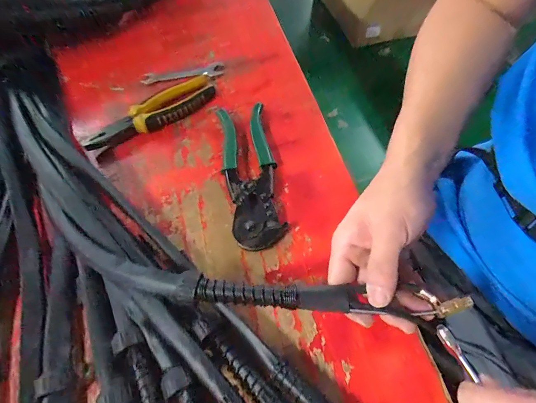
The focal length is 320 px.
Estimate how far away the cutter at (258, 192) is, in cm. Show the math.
Opposite edges: (225, 109), (254, 251)
Actual size across the line of sight ~ 18.4 cm
Size in the image = sqrt((254 - 225)**2 + (251 - 109)**2) = 145 px
Depth = focal length * actual size / size in the image = 320 * 18.4 / 145 = 40.6 cm
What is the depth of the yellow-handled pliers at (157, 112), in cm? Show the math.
Opposite edges: (82, 144), (214, 86)
Actual size across the line of sight ~ 21.6 cm
Size in the image = sqrt((214 - 82)**2 + (144 - 86)**2) = 144 px
Depth = focal length * actual size / size in the image = 320 * 21.6 / 144 = 48.0 cm
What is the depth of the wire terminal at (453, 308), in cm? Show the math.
Opposite edges: (437, 313), (473, 300)
Actual size across the line of sight ~ 3.2 cm
Size in the image = sqrt((473 - 437)**2 + (313 - 300)**2) = 38 px
Depth = focal length * actual size / size in the image = 320 * 3.2 / 38 = 26.9 cm
